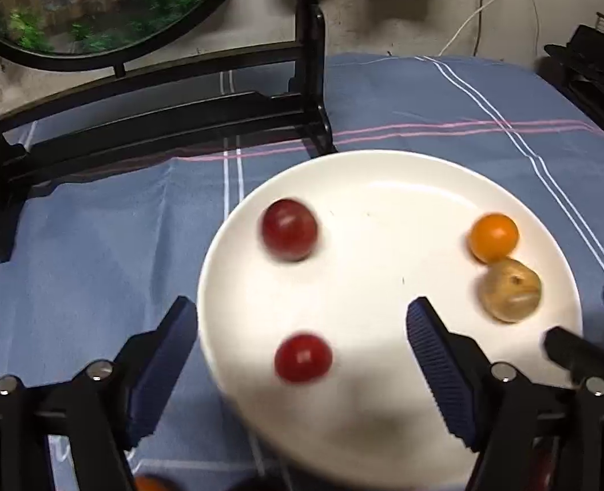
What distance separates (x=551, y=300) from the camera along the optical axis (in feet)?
0.670

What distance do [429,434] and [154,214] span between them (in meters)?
0.262

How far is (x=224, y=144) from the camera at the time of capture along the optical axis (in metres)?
0.352

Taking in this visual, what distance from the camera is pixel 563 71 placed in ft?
2.747

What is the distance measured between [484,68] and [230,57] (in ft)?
1.321

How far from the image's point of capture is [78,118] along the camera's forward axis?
1.278ft

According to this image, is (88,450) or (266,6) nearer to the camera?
(88,450)

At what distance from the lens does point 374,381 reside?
0.195 metres

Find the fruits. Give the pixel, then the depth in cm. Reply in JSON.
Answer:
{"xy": [493, 237], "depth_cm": 22.4}

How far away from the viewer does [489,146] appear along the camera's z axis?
323mm

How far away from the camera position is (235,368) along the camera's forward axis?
183mm

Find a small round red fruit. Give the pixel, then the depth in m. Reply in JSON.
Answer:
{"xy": [304, 357], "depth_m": 0.179}

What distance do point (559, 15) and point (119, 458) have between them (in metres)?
1.479

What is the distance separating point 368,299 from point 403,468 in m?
0.115

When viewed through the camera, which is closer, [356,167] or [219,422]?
[219,422]

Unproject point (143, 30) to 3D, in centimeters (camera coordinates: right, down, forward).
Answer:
(-13.0, -17.1, 22.5)

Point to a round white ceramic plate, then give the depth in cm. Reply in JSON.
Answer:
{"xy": [392, 188], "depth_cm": 28.4}

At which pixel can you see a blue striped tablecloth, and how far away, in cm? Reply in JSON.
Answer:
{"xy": [358, 114], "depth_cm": 36.4}

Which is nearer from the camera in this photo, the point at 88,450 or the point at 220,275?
the point at 88,450

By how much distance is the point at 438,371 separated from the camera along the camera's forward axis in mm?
92

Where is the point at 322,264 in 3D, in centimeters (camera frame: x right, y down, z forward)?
(1.5, 1.3, 25.0)
